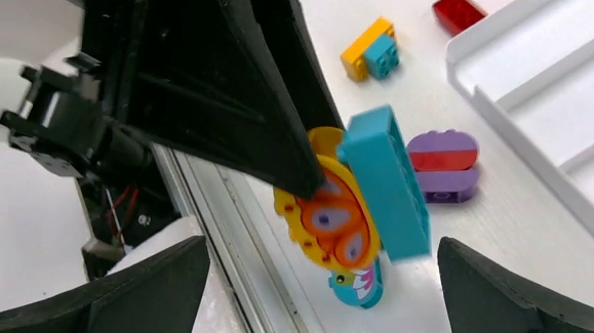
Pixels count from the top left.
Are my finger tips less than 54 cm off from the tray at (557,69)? Yes.
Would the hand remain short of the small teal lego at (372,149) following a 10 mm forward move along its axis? Yes.
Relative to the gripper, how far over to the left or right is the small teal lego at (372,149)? I'd say 1.9 cm to the right.
